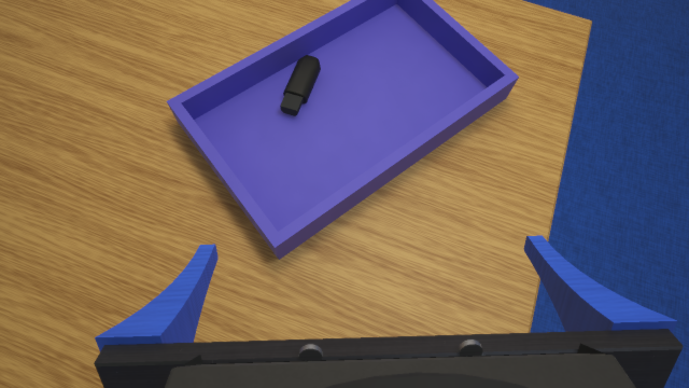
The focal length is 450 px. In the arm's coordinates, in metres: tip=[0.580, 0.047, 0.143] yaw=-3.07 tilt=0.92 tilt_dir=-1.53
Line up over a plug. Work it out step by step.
Plug: at (300, 84)
Spot straight below the gripper: (350, 319)
Offset right in the image: about -0.032 m
Offset up in the image: about 0.168 m
Image right, in the arm's axes = (cos(yaw), sin(yaw)) = (cos(-3.07), sin(-3.07)) = (-0.997, -0.072)
Image up, in the arm's axes = (-sin(yaw), cos(yaw)) = (0.072, -0.997)
Move = offset right * image right + offset up * image up = -0.032 * (-0.997, -0.072) + 0.168 * (0.072, -0.997) = (0.044, -0.165) m
Goal = tip + move = (0.580, 0.047) + (0.044, -0.165) = (0.624, -0.118) m
Distance to move = sqrt(0.044^2 + (-0.165)^2) = 0.171 m
Already lined up (within 0.02 m)? 0.171 >= 0.02, so no
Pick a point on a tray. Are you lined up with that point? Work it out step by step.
Tray: at (343, 113)
Spot straight below the gripper: (350, 319)
Offset right in the image: about 0.000 m
Offset up in the image: about 0.151 m
Image right, in the arm's axes = (cos(yaw), sin(yaw)) = (cos(-3.07), sin(-3.07)) = (-0.997, -0.072)
Image up, in the arm's axes = (-sin(yaw), cos(yaw)) = (0.072, -0.997)
Move = offset right * image right + offset up * image up = 0.000 * (-0.997, -0.072) + 0.151 * (0.072, -0.997) = (0.011, -0.151) m
Goal = tip + move = (0.580, 0.047) + (0.011, -0.151) = (0.591, -0.104) m
Distance to move = sqrt(0.011^2 + (-0.151)^2) = 0.151 m
Lined up (within 0.02 m)? 0.151 >= 0.02, so no
